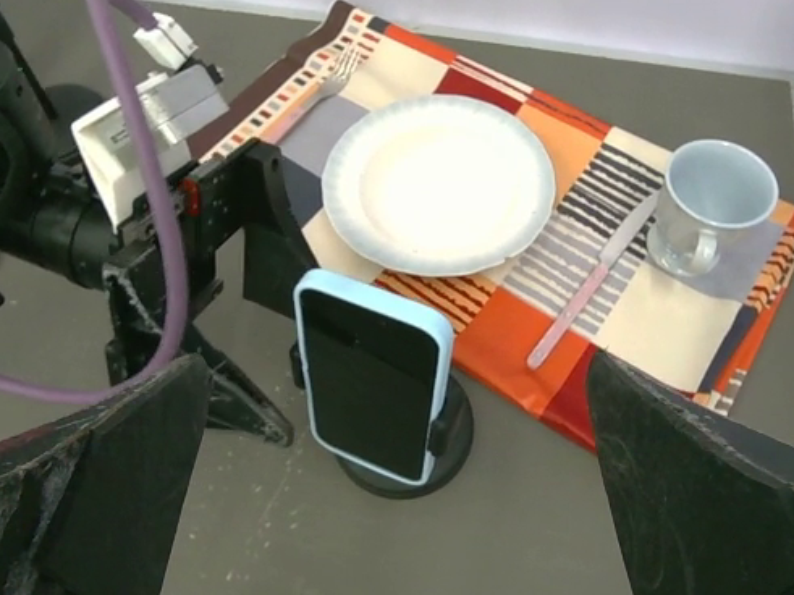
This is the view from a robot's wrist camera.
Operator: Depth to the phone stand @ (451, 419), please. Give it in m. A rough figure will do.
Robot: It's 0.32 metres away.
